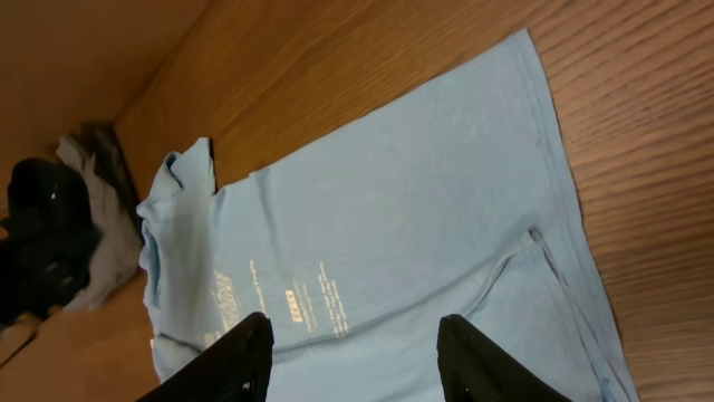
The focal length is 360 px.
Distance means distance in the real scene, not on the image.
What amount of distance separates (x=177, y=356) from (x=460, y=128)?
0.570m

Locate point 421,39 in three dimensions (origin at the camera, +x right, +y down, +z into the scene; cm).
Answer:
(6.1, -14.5, 32.7)

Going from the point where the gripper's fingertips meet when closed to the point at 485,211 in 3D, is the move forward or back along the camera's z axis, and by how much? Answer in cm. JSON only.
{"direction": "forward", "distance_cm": 21.3}

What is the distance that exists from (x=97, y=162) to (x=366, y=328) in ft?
1.858

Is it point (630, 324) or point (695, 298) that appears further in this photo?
point (630, 324)

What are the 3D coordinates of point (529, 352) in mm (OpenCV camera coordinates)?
(144, 125, 295)

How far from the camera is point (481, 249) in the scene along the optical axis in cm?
31.3

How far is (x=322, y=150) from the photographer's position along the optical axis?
0.401m

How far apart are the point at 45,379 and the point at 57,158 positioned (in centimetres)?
60.9

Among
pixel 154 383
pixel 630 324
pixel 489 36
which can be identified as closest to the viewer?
pixel 630 324

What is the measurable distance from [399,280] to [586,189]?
0.181 m

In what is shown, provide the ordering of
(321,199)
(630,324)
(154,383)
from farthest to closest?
(154,383) → (321,199) → (630,324)

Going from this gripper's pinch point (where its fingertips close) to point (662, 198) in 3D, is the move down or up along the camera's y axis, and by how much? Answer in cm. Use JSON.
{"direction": "up", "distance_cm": 3.6}

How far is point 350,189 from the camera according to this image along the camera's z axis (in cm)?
38.5

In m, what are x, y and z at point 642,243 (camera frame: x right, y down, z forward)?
(0.201, 0.031, 0.250)

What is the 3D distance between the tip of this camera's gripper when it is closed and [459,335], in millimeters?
29

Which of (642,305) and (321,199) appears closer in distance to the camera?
(642,305)

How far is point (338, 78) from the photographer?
382mm

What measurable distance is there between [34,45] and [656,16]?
62.7 centimetres

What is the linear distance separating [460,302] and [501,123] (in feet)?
0.523

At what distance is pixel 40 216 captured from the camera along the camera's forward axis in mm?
611

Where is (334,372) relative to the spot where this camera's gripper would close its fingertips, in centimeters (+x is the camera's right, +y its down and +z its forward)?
(-2.2, 16.3, 31.9)

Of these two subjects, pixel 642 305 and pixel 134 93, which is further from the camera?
pixel 134 93

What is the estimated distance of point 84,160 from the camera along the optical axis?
62.2cm

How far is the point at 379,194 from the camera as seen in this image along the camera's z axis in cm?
36.5

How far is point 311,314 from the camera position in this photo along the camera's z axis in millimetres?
430

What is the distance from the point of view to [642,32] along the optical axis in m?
0.241
